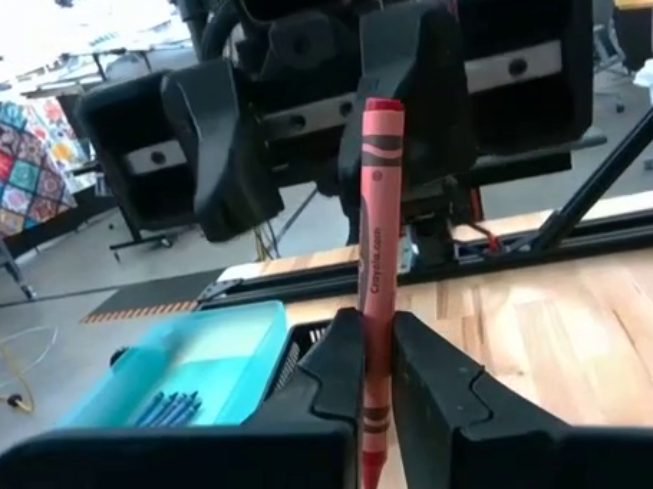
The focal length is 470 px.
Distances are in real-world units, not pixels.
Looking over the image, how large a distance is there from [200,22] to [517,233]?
2.485 ft

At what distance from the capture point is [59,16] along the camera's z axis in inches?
184.07

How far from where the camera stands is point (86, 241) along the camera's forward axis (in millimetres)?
5224

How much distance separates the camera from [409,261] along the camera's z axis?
0.656 m

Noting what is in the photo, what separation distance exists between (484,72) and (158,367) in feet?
1.808

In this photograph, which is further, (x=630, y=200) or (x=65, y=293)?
(x=65, y=293)

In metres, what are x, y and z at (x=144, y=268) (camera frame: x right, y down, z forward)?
(-1.511, 0.204, 3.879)

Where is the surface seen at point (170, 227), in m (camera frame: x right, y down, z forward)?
(-0.070, -0.008, 0.210)

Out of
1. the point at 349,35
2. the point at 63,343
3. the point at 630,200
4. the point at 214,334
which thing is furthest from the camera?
the point at 63,343

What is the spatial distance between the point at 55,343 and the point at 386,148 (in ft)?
11.311

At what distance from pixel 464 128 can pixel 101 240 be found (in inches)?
219.23

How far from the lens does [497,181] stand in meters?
0.887

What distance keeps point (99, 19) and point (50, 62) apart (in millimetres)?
676

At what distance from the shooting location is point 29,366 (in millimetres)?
2784

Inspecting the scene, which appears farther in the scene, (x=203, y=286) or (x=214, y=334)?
(x=203, y=286)

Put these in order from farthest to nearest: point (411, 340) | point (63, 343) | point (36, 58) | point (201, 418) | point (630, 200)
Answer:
1. point (36, 58)
2. point (63, 343)
3. point (630, 200)
4. point (201, 418)
5. point (411, 340)

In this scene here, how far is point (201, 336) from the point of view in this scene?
613 millimetres

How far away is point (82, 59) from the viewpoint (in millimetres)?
4837

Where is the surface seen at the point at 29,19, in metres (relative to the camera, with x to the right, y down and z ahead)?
(-2.938, -2.229, 4.641)

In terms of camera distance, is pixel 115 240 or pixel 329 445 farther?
pixel 115 240

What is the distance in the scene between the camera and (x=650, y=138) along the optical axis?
496mm

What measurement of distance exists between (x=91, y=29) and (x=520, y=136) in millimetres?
5627

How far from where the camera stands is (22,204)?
4.991 meters
